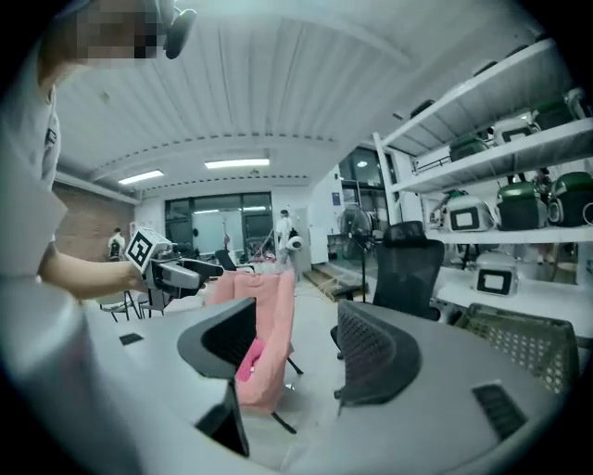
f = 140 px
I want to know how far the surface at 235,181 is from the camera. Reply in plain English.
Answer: The distance from the camera to the surface at 235,181 is 380.1 cm.
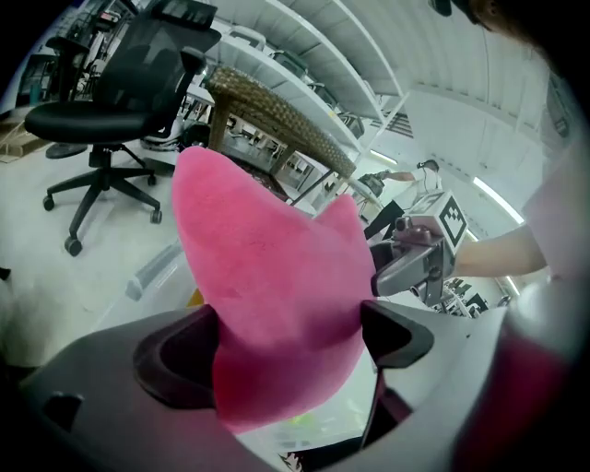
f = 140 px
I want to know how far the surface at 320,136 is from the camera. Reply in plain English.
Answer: The distance from the camera to the surface at 320,136 is 39.3 cm.
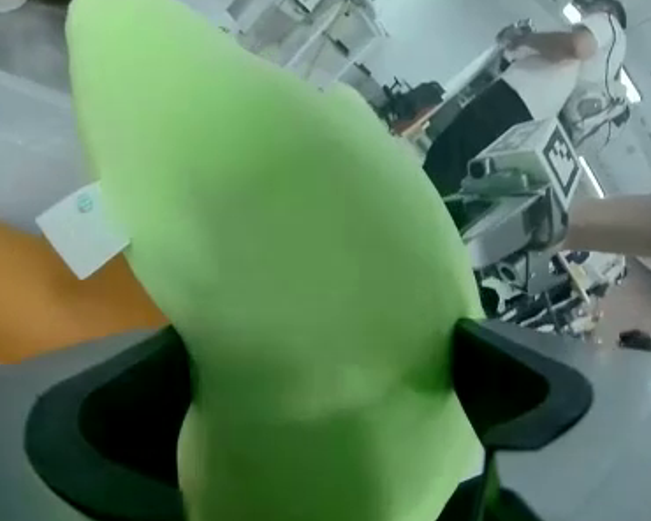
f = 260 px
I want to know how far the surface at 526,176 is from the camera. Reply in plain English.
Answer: The distance from the camera to the surface at 526,176 is 18.8 cm.
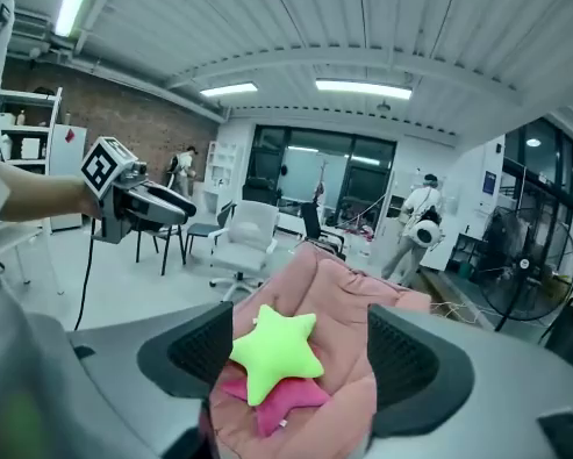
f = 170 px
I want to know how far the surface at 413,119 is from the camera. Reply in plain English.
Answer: The distance from the camera to the surface at 413,119 is 241.8 cm.
